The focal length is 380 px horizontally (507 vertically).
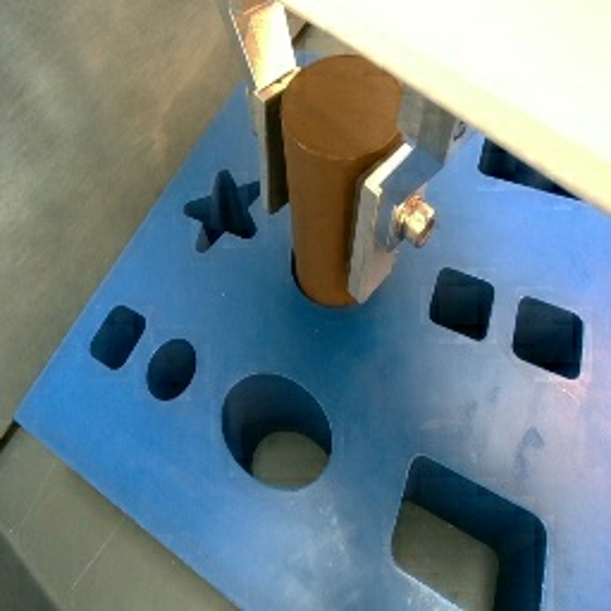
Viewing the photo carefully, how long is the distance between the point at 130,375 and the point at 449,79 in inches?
5.83

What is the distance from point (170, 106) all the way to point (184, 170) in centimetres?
8.2

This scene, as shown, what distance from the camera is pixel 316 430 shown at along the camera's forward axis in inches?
6.49

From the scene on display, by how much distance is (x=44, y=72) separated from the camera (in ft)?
0.766

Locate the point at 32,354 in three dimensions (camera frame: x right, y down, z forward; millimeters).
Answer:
(-158, 21, 220)

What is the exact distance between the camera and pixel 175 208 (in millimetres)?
206

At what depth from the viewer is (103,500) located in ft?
0.628

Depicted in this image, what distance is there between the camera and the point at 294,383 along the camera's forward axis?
5.94 inches

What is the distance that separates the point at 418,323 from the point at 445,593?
0.081m

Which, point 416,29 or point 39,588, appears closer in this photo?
point 416,29

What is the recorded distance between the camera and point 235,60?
0.312 meters

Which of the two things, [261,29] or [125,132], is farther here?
[125,132]

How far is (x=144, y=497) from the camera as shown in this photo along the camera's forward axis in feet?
0.457

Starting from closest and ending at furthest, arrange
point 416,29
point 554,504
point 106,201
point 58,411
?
point 416,29, point 554,504, point 58,411, point 106,201

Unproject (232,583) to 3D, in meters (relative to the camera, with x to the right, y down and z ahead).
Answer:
(-0.022, 0.068, 0.122)

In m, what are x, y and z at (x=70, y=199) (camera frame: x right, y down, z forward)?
(-0.146, -0.052, 0.237)

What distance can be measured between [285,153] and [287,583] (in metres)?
0.110

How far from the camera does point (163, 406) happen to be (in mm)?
153

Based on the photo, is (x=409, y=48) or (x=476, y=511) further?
(x=476, y=511)

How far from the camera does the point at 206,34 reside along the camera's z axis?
0.298m

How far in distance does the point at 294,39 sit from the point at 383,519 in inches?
13.57

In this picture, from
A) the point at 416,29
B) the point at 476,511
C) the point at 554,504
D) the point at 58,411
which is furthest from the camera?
the point at 58,411

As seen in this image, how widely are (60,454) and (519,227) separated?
0.212m
